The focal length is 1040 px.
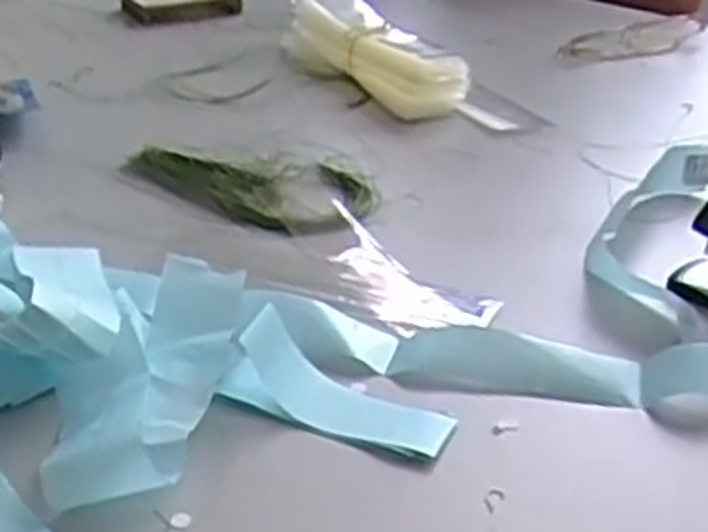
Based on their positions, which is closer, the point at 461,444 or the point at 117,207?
the point at 461,444

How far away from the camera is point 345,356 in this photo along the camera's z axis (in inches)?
19.79

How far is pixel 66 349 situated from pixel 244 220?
197 millimetres

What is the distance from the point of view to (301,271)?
0.584 metres

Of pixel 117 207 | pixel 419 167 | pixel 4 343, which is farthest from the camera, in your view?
pixel 419 167

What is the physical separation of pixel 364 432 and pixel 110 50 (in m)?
0.549

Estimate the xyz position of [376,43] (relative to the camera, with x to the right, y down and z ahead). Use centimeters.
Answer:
(1.8, -17.3, 80.9)

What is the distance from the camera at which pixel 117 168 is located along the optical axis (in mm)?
682

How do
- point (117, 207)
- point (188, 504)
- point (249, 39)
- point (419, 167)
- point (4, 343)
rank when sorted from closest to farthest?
1. point (188, 504)
2. point (4, 343)
3. point (117, 207)
4. point (419, 167)
5. point (249, 39)

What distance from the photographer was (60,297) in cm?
45.3

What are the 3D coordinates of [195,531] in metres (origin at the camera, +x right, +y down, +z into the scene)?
(-0.062, 0.104, 0.404)

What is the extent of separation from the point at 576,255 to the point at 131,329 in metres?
0.273

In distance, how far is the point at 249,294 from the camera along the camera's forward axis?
1.692 feet

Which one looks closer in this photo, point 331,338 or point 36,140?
point 331,338

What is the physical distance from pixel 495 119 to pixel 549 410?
34.0 centimetres

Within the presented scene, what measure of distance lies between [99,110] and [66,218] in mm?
197

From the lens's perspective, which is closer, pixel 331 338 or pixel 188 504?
pixel 188 504

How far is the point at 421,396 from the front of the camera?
0.484 m

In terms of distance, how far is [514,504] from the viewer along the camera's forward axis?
0.421 m

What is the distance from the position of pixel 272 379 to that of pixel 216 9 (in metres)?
0.608

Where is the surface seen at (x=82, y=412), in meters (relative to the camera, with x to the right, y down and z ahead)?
(-0.122, 0.066, 0.459)

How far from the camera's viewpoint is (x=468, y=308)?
552 mm

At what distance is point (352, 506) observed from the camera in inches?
16.50
